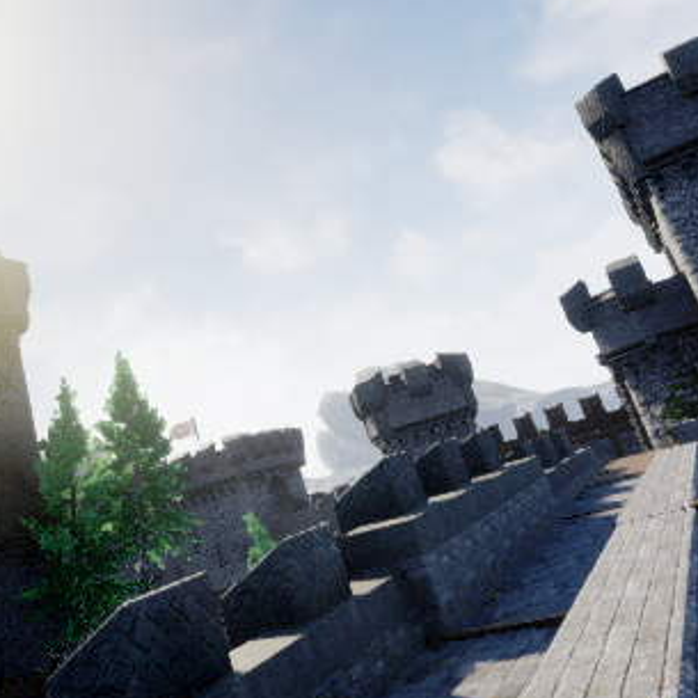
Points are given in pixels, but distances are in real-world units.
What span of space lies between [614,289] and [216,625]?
95.5ft

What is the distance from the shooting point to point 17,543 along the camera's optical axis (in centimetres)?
2974

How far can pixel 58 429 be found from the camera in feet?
97.9

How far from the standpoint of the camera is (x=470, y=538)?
44.6ft

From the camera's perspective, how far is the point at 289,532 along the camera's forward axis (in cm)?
5823

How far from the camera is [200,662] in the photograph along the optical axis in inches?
287

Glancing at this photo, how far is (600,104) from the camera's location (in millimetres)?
28969

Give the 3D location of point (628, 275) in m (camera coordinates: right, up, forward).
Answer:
(11.56, 3.34, 33.17)

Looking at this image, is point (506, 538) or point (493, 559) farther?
point (506, 538)

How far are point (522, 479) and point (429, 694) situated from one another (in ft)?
32.0

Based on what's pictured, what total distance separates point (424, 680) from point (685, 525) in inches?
140

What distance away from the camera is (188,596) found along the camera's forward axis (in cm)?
743

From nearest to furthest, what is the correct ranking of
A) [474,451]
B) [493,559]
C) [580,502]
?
[493,559], [474,451], [580,502]

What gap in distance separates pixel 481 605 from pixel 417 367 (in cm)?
3219

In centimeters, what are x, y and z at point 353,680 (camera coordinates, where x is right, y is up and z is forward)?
(-4, -385, 918)

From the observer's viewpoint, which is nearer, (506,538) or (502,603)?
(502,603)

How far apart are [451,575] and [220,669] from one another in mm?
5493

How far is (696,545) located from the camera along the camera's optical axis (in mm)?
8062

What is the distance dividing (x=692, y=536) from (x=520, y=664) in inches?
97.7

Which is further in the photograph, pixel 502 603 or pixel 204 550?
pixel 204 550

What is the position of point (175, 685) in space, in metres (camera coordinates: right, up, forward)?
(-1.65, -3.04, 6.88)

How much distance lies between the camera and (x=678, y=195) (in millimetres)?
28805

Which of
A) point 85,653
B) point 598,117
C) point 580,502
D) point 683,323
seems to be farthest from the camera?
point 683,323
